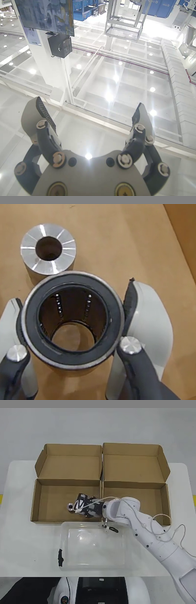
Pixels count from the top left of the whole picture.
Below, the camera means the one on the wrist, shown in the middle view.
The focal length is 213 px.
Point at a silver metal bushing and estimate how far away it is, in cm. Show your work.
Pixel: (48, 252)
Edge pixels: (23, 259), (74, 239)
Size in the image = √((74 − 23)² + (259 − 239)²) = 55 px
True size ≈ 3.6 cm
Distance = focal length × true size / size in the image = 213 × 3.6 / 55 = 13.9 cm
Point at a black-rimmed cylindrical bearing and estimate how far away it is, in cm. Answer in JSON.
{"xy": [72, 326], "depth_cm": 18.1}
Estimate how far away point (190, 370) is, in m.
0.18
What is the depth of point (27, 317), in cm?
10.5
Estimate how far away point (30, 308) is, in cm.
10.7
